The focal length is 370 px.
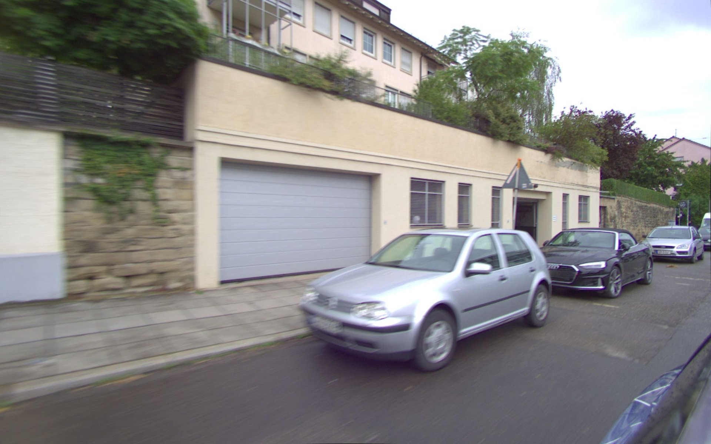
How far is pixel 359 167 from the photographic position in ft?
30.5

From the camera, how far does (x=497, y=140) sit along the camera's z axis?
13.6 metres

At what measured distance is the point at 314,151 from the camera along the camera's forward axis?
8.42m

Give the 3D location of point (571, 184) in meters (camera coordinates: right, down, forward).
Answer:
(10.92, -1.59, 18.17)

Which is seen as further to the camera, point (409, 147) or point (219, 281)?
point (409, 147)

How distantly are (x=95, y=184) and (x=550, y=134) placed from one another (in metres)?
19.0

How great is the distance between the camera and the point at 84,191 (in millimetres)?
5795

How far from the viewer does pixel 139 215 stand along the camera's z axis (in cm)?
623

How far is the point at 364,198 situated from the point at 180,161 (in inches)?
190

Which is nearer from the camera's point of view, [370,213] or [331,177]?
[331,177]

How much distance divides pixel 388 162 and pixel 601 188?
22298 millimetres

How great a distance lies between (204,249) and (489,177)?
10245 millimetres

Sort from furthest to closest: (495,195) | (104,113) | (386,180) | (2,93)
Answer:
(495,195) → (386,180) → (104,113) → (2,93)

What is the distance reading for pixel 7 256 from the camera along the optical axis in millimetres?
5173

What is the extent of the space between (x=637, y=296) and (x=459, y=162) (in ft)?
19.8

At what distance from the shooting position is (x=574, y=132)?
17.8 meters

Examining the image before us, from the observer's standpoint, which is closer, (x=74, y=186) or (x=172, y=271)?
(x=74, y=186)

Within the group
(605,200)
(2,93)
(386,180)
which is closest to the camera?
(2,93)

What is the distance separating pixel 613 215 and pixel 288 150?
76.5ft

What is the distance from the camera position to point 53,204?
216 inches

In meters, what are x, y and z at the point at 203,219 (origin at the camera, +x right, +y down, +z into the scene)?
(-2.75, 0.02, 6.87)

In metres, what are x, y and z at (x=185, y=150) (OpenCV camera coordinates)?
(-3.06, -1.20, 6.80)

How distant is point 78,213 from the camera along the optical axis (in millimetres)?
5707
